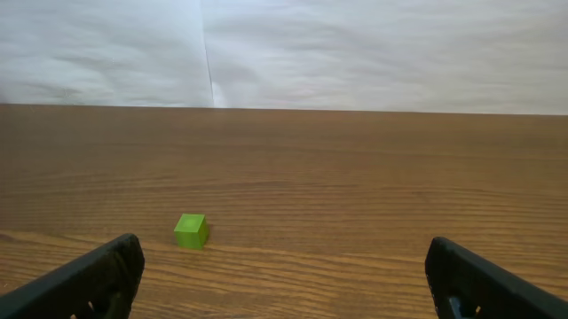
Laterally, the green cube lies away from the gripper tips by 3.9 in to the left.
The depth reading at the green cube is 12.0 in.
